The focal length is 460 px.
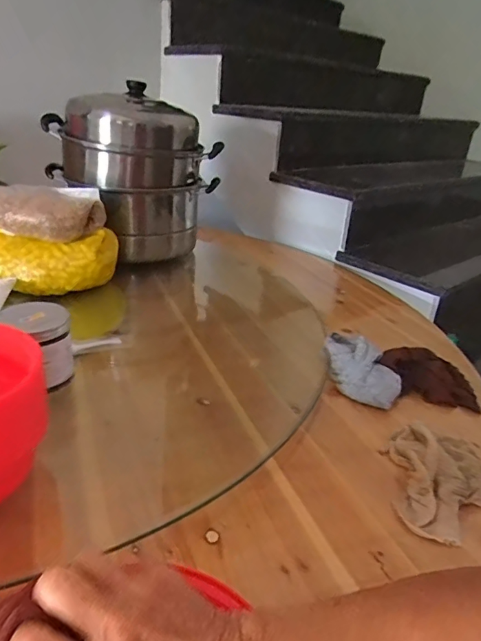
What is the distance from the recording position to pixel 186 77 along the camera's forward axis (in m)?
1.447

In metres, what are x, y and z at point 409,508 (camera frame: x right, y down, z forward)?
(0.174, 0.194, 0.480)

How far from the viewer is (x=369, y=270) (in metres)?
1.128

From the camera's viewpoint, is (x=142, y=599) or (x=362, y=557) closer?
(x=142, y=599)

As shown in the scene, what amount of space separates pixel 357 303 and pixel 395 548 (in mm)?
574

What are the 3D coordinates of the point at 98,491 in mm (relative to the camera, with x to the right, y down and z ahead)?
(-144, 175, 473)

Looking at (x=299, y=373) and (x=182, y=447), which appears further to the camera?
(x=299, y=373)

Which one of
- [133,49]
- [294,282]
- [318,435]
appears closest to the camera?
[318,435]

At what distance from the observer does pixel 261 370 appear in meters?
0.706

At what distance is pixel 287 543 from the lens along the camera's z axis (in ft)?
1.437

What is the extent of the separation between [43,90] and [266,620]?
1810 millimetres

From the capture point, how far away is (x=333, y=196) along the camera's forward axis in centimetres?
115.4

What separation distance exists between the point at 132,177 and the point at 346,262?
0.558 metres

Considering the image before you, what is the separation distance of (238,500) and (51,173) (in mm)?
838

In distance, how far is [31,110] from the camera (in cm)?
165.1

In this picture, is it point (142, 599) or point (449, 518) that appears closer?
point (142, 599)

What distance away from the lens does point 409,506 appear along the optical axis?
0.481m

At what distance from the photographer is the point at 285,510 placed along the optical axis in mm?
474

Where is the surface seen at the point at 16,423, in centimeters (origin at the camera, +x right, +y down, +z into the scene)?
(-19.9, 9.1, 41.1)

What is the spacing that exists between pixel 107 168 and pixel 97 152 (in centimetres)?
3.4

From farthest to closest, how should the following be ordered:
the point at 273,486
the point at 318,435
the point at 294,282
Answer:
the point at 294,282 > the point at 318,435 > the point at 273,486

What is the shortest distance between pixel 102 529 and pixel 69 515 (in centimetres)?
4.0

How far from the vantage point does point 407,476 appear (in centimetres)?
51.4
